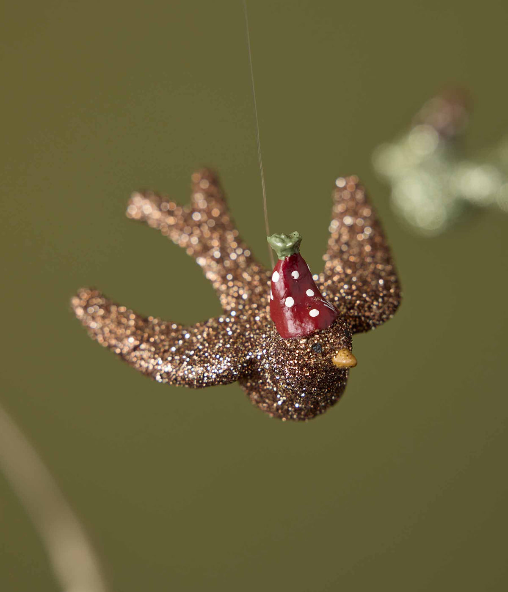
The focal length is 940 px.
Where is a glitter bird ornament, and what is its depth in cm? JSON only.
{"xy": [244, 293], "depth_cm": 21.5}
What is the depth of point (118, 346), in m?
0.210
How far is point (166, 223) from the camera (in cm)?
22.9
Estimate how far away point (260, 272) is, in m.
0.218
